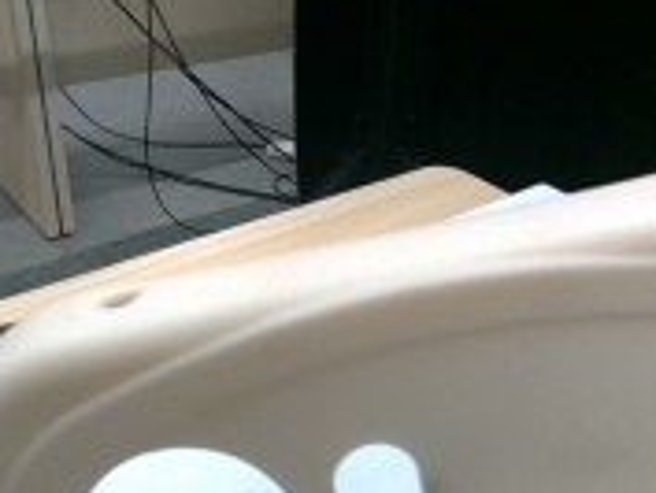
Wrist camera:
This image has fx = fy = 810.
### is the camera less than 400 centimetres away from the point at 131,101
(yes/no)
yes

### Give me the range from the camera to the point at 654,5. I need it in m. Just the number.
1.044

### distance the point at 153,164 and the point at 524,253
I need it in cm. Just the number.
208.5

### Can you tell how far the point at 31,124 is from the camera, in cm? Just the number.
164.4

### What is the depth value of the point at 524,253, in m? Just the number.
0.064

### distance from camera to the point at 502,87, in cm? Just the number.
129.8

